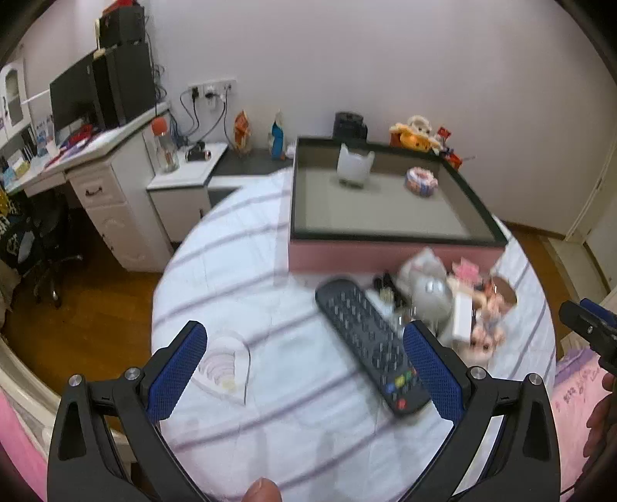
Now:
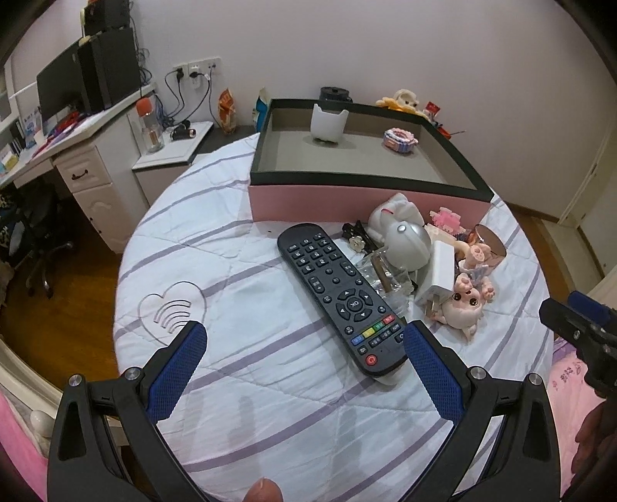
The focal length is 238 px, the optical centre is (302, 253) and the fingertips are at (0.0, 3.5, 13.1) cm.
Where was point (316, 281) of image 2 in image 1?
[353, 336]
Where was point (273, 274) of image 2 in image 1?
[312, 328]
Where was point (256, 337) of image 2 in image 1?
[298, 386]
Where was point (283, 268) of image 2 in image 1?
[322, 322]
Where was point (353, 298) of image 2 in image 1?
[386, 350]
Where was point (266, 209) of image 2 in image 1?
[303, 262]
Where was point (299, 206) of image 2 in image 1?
[334, 260]
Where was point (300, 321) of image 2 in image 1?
[338, 369]
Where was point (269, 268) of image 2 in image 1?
[308, 322]
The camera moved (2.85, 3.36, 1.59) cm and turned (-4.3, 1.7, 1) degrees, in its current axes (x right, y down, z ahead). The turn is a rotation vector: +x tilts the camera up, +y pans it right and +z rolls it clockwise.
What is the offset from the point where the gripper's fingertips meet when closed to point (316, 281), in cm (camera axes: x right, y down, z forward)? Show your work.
Same point in image 1: (353, 336)
Lens distortion: too large to triangulate
Estimated depth ≈ 18.2 cm
Right of the camera = (x − centre x) × depth ÷ focal length = (316 − 302) × 18.2 ÷ 238 = 1.1 cm
Down from the camera = (y − centre y) × depth ÷ focal length = (281 − 253) × 18.2 ÷ 238 = 2.1 cm
Offset = (right, down, depth) − fingertips = (1.1, 2.1, 18.2) − (0.0, 3.5, 13.1) = (1.1, -1.4, 5.1) cm
Between the fingers? no
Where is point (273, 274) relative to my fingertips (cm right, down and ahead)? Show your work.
Same point in image 1: (312, 328)
Lens distortion: small
With the camera's turn undone = (312, 328) rotated by (4.3, -1.7, -1) degrees = (306, 309)
Parallax in y = 309 − 274 = 35 px
Pixels from centre = 309 − 253 = 56 px
Depth = (focal length × move down − pixels from centre × move ahead) ÷ parallax = (238 × 3.36 − 56 × 1.59) ÷ 35 = (799.68 − 89.04) ÷ 35 = 710.64 ÷ 35 = 20.3 cm
Right of the camera = (x − centre x) × depth ÷ focal length = (273 − 302) × 20.3 ÷ 238 = -2.5 cm
Down from the camera = (y − centre y) × depth ÷ focal length = (274 − 253) × 20.3 ÷ 238 = 1.8 cm
Offset = (right, down, depth) − fingertips = (-2.5, 1.8, 20.3) − (0.0, 3.5, 13.1) = (-2.5, -1.7, 7.2) cm
Between the fingers? no
